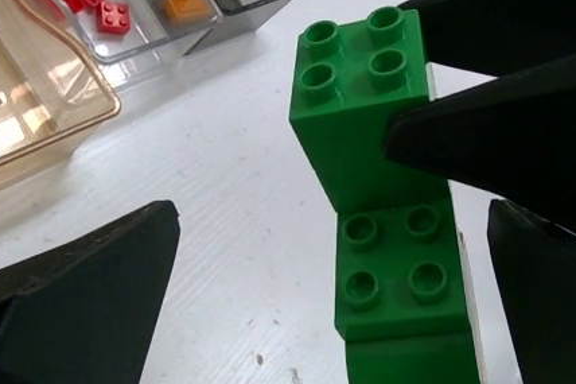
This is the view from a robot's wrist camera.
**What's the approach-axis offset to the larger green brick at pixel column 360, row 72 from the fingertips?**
0.3in in the pointing direction.

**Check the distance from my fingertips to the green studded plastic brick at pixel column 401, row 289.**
About 1.4in straight-line.

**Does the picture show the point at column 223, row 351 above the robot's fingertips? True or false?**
False.

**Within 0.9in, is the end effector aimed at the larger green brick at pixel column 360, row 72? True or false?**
false

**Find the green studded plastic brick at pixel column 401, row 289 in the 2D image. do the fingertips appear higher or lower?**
The fingertips are higher in the 2D image.

